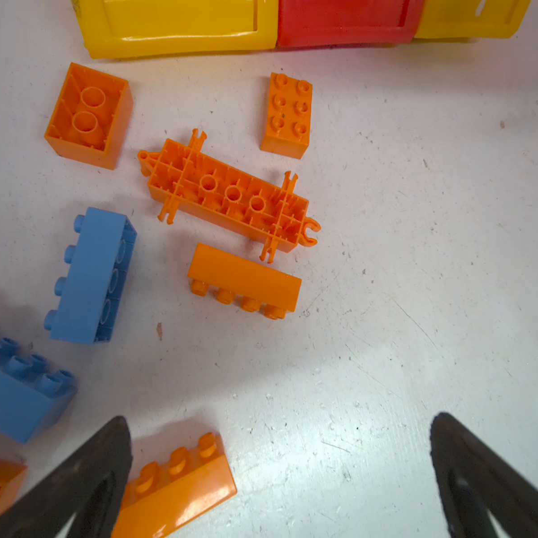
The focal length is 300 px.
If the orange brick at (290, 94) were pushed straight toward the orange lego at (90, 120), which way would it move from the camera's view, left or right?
Left
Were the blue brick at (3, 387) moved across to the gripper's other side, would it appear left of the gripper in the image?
No
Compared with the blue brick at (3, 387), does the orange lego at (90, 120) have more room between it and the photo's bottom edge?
Yes
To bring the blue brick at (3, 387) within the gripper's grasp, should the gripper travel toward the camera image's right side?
No
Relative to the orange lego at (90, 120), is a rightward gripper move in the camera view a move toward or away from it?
Away from
